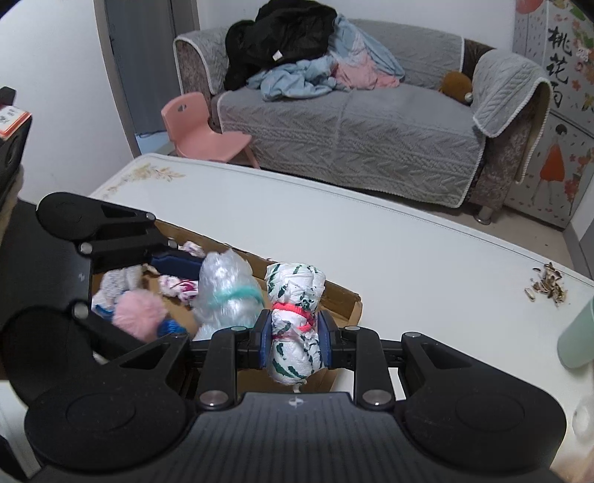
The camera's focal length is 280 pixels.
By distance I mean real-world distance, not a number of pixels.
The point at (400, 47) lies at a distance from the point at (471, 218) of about 89 centimetres.
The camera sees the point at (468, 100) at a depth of 90 centimetres.
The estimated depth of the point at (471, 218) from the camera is 99 centimetres.
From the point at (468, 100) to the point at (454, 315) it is 114 centimetres.
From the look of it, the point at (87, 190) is 106 centimetres from the camera.
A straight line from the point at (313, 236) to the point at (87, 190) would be 131 centimetres long.
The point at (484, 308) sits 27 centimetres from the camera.
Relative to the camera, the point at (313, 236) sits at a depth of 36 centimetres.
